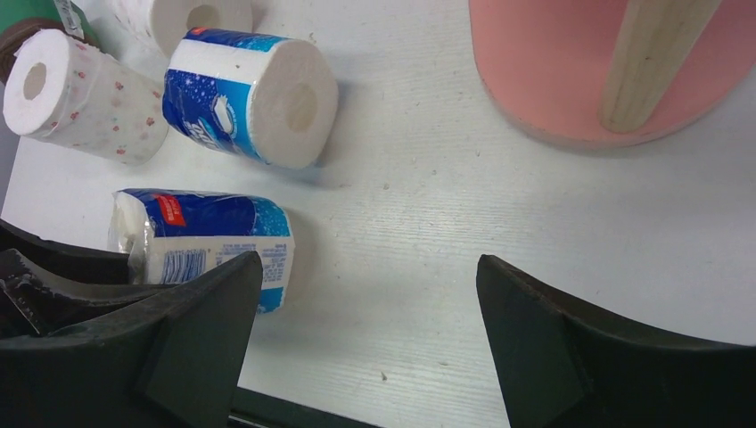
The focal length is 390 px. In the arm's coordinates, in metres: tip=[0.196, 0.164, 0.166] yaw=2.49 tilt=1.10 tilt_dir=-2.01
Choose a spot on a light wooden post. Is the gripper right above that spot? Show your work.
Light wooden post: at (662, 22)
Going straight down, the gripper lands at: (455, 273)
Error right in the picture ≈ 0.112 m
Error up in the picture ≈ 0.088 m
Picture right, in the arm's axes = (cos(yaw), sin(yaw)) = (cos(2.49), sin(2.49)) = (-0.795, 0.606)
Picture up, in the arm's axes = (-sin(yaw), cos(yaw)) = (-0.606, -0.795)
Move = error right · picture right + error up · picture up = 0.112 · (-0.795, 0.606) + 0.088 · (-0.606, -0.795) = (-0.142, -0.002) m
New position = tip + move = (0.196, 0.164) + (-0.142, -0.002) = (0.054, 0.162) m
Distance to move = √((-0.142)² + (-0.002)²) = 0.142 m
Lined up (within 0.02 m)? 0.142 ≥ 0.02, so no
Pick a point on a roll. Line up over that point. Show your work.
Roll: at (82, 104)
Going straight down, the gripper lands at: (455, 273)
Error right in the picture ≈ -0.340 m
Error up in the picture ≈ 0.166 m
Picture right, in the arm's axes = (cos(yaw), sin(yaw)) = (cos(2.49), sin(2.49)) = (-0.795, 0.606)
Picture up, in the arm's axes = (-sin(yaw), cos(yaw)) = (-0.606, -0.795)
Move = error right · picture right + error up · picture up = -0.340 · (-0.795, 0.606) + 0.166 · (-0.606, -0.795) = (0.170, -0.338) m
New position = tip + move = (0.196, 0.164) + (0.170, -0.338) = (0.366, -0.174) m
Distance to move = √(0.170² + (-0.338)²) = 0.378 m
Lined up already (within 0.02 m)? 0.378 ≥ 0.02, so no
